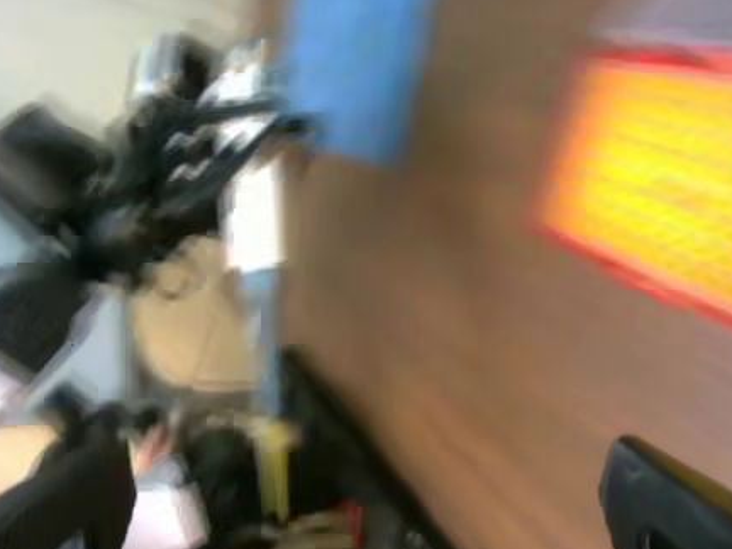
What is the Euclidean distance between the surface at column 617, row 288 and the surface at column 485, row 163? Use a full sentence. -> The distance of the surface at column 617, row 288 from the surface at column 485, row 163 is about 5.3 inches.
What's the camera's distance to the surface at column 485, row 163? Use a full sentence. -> The camera sees the surface at column 485, row 163 at a depth of 15.2 inches.
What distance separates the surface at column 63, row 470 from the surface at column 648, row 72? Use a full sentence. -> Going straight from the surface at column 63, row 470 to the surface at column 648, row 72 covers 9.4 inches.
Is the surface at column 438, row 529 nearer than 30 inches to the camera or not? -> Yep.
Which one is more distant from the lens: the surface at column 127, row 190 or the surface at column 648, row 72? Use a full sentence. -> Of the pair the surface at column 127, row 190 and the surface at column 648, row 72, the one farther out is the surface at column 127, row 190.
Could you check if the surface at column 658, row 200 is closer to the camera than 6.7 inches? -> Nope.
